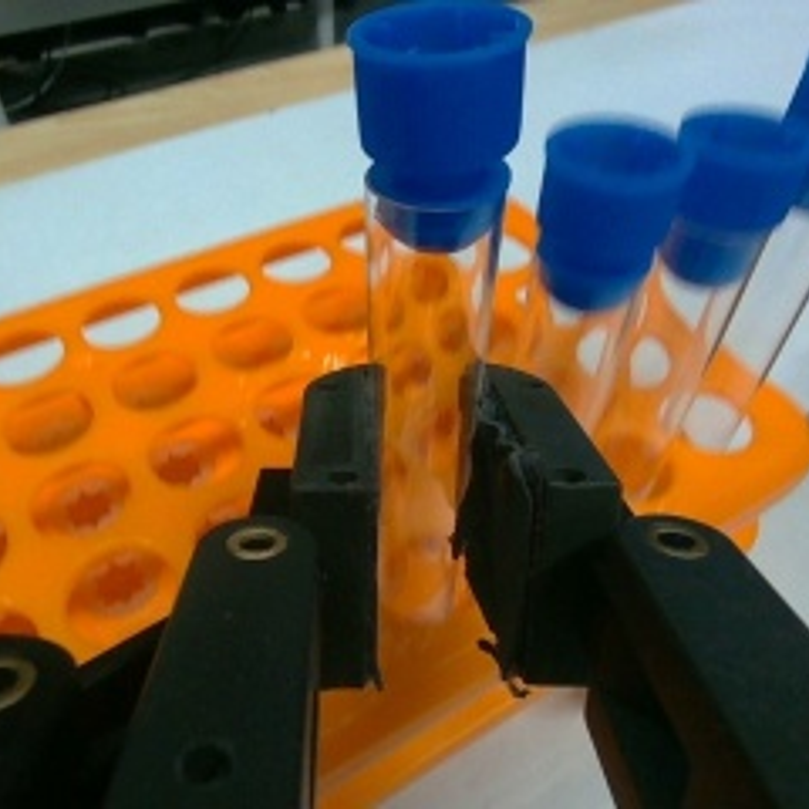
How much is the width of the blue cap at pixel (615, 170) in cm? About 1.4 cm across.
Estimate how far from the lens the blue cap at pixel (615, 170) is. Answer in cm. 8.3 cm from the camera.
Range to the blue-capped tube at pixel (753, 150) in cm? 8.8 cm, roughly.
